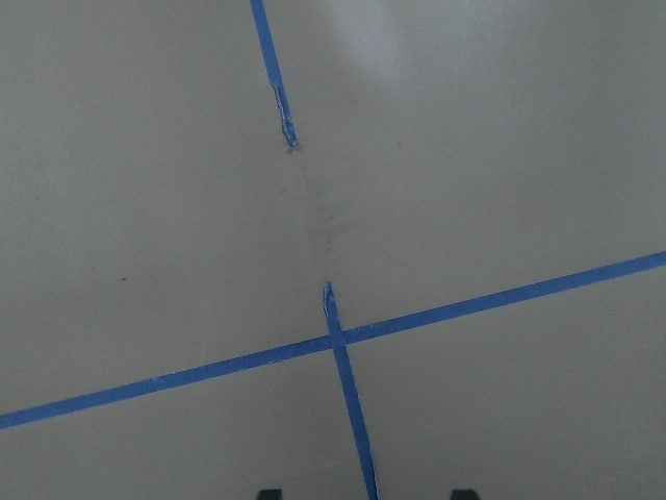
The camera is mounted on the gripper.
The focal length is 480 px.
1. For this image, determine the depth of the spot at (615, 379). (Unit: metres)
0.339
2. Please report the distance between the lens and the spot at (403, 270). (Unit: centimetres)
35.5
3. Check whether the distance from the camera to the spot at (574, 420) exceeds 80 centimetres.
nope
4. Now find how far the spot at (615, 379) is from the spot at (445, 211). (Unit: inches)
6.6
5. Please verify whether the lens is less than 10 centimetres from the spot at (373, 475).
nope
